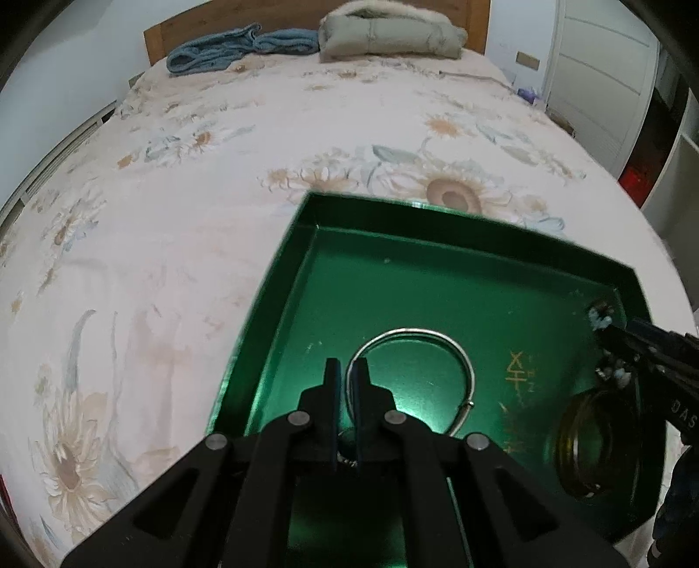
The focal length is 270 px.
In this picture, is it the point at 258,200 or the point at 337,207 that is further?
the point at 258,200

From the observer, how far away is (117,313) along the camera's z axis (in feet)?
0.503

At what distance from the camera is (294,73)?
1.924 ft

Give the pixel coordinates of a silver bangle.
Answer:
[459,349]

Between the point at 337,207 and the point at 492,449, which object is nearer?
the point at 492,449

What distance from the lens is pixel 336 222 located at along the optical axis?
0.622 feet

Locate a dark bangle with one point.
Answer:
(586, 441)

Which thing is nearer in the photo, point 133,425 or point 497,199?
point 133,425

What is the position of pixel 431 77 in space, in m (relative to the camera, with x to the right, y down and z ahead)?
(0.250, -0.632, 0.565)

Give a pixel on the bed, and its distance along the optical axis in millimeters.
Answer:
(218, 184), 236 millimeters

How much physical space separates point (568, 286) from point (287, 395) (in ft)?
0.731

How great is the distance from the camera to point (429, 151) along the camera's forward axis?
10.46 inches

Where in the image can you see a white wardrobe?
(599, 78)

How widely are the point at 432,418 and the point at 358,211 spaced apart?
139 mm

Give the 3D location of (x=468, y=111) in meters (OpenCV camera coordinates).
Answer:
(0.231, -0.346, 0.382)

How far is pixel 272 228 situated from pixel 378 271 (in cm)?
8.6

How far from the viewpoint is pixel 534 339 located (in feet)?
0.471

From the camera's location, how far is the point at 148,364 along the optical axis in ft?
0.436

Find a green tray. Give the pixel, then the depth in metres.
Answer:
[305,231], 0.176 metres

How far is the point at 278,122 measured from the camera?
0.326m

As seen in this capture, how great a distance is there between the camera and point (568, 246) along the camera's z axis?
0.151 m

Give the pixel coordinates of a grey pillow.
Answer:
[388,31]

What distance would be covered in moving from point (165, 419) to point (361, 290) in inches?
5.70
